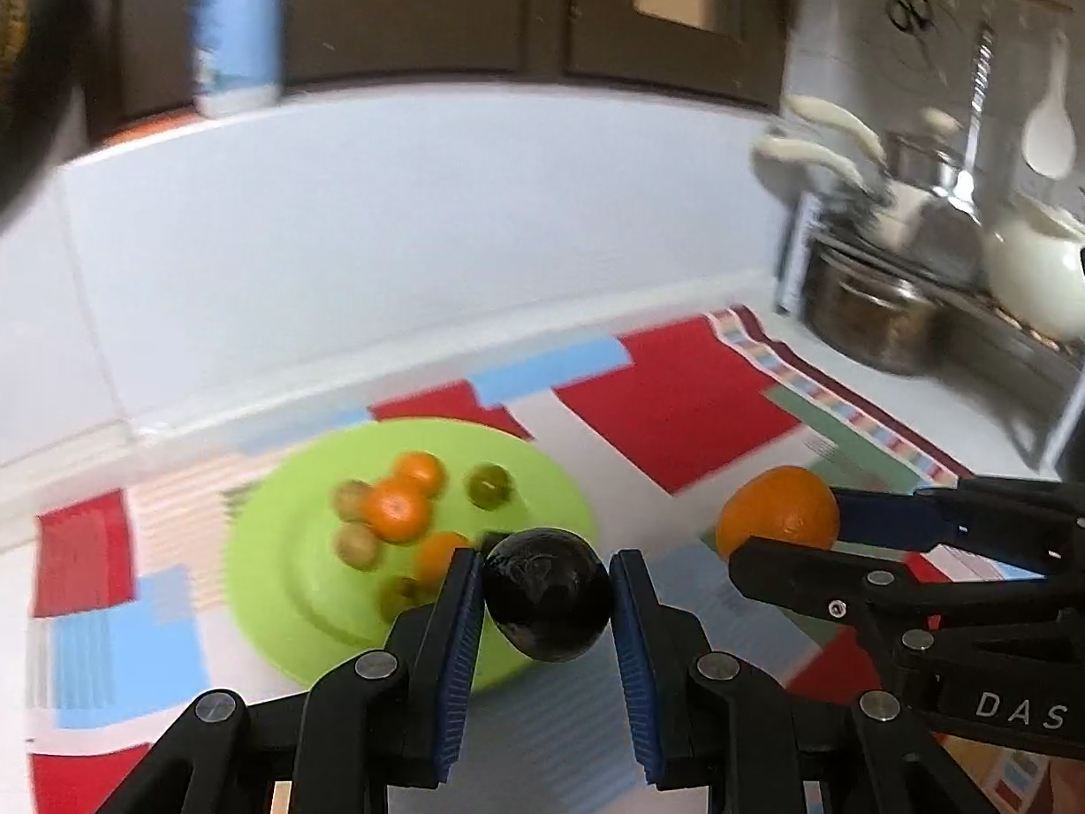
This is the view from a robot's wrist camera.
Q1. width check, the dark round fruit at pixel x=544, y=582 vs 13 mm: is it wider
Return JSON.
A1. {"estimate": true}

